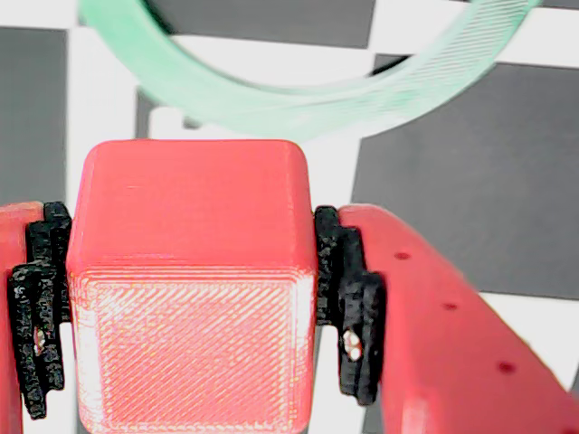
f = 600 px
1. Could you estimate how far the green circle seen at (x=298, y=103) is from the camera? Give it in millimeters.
118 millimetres.
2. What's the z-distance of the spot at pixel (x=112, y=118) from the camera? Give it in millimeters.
119 millimetres.
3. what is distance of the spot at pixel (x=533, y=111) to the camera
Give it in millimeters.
119 millimetres.
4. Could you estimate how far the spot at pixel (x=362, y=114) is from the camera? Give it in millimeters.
119 millimetres.
